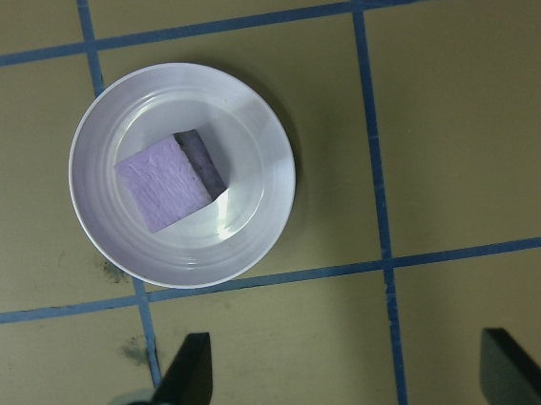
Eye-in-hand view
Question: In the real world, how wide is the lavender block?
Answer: I'd put it at 0.074 metres.

